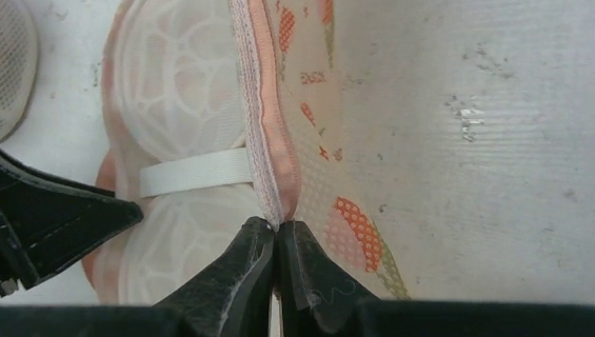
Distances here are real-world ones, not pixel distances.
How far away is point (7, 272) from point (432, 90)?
10.68 inches

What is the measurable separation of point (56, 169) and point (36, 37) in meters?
0.14

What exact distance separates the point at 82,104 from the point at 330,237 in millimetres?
332

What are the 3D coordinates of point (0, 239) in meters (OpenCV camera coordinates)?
(-0.171, 0.041, 0.256)

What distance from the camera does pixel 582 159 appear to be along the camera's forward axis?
0.23 m

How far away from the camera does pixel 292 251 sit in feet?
0.36

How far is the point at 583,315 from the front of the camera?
3.4 centimetres

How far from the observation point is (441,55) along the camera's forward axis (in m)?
0.27

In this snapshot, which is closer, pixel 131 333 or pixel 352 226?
pixel 131 333

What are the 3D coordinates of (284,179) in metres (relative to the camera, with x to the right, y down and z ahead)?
(-0.004, 0.004, 0.146)

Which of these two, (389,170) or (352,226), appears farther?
(389,170)

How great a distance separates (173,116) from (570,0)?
0.808ft

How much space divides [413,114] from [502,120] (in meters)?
0.05

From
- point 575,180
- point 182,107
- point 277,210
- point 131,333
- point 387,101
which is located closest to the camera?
point 131,333

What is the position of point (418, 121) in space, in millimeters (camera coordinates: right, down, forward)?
(71, -27, 269)

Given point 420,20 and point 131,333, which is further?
point 420,20

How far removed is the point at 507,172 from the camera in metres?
0.25

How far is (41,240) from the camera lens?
0.28m

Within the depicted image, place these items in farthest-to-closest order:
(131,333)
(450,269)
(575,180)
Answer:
(450,269), (575,180), (131,333)

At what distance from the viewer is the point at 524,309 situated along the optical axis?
0.03 meters

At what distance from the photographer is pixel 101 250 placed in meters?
0.35

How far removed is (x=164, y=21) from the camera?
326 millimetres

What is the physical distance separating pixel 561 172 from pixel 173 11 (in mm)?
267
